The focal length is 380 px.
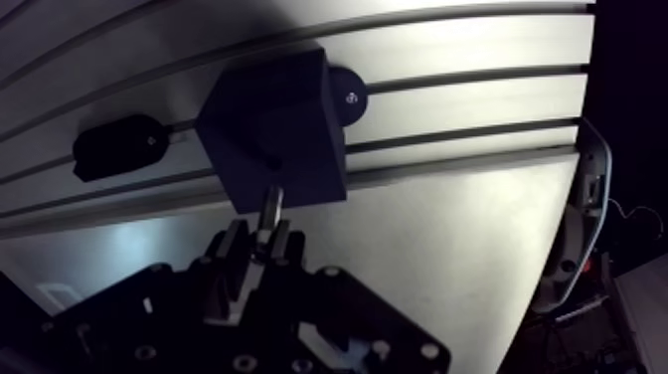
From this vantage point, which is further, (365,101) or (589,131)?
(589,131)

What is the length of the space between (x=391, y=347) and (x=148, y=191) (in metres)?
0.311

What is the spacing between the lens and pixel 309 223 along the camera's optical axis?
346 mm

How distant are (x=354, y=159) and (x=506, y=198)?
14.3cm

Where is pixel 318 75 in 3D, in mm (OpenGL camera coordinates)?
(-7, 70, -211)

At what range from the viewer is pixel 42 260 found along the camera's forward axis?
1.355 feet

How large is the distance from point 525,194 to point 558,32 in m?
0.150

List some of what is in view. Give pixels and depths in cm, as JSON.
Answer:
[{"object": "round black clamp disc", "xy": [348, 93], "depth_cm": 24.9}]

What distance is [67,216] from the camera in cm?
36.6

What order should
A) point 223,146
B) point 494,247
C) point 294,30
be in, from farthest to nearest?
1. point 494,247
2. point 294,30
3. point 223,146

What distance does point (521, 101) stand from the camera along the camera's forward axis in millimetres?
261

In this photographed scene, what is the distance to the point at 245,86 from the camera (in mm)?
222

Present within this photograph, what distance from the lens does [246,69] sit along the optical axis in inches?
9.55

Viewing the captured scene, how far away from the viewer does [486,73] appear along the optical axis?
25.2 centimetres

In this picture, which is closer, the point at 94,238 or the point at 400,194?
the point at 400,194

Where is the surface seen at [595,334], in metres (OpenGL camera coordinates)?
(1.715, -0.885, -1.899)

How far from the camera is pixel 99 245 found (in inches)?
15.08

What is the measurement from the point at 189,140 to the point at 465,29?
22.7cm
